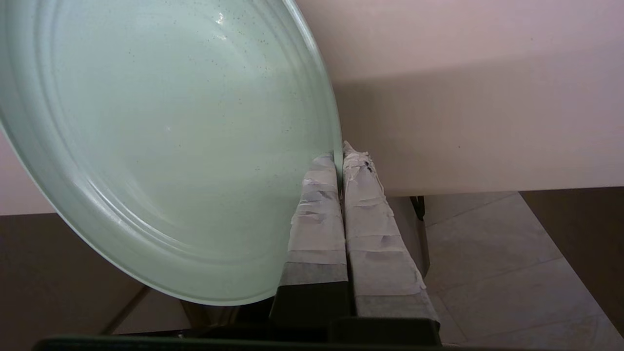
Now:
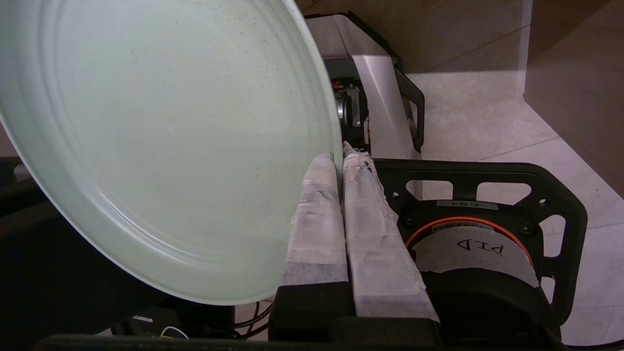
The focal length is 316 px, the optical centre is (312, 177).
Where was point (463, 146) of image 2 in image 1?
[454, 201]
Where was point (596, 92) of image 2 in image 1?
[555, 199]
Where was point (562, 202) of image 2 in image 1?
out of view
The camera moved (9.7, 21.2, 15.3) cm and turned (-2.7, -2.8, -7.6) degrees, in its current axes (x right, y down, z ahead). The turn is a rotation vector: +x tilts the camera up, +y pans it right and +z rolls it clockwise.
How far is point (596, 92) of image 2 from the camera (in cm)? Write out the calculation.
Match in image 1: (555, 199)
Lens distortion: small
Without the rotation = (555, 199) rotated by (2.7, 2.8, 7.6) degrees = (575, 219)
Parallax in y = 219 − 92 = 127 px
Pixels from centre = 219 − 177 = 42 px
Depth = (focal length × move down − pixels from centre × move ahead) / parallax = (316 × 21.2 − 42 × 15.3) / 127 = (6699.2 − 642.6) / 127 = 6056.6 / 127 = 47.7 cm
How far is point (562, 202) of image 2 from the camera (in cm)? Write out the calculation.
Match in image 1: out of view, so can't triangulate
Depth by eye ≈ 22.0 cm
